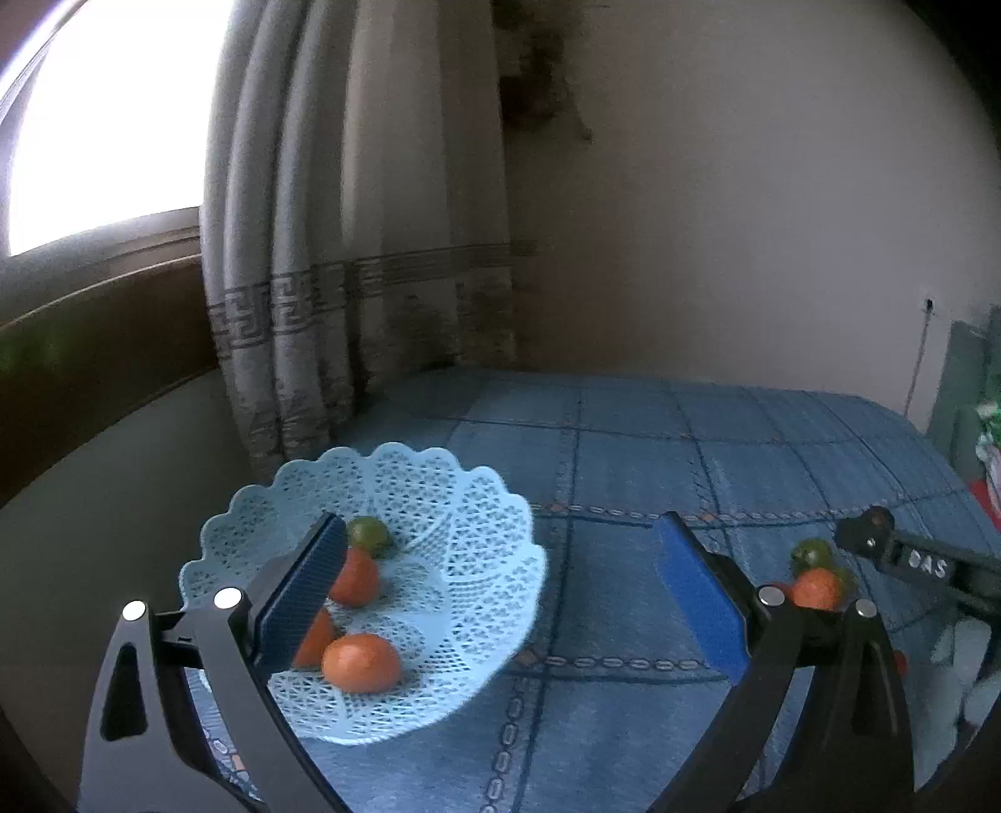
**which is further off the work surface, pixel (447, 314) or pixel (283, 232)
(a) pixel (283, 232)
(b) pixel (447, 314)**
a

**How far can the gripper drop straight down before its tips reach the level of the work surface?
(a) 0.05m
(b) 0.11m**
b

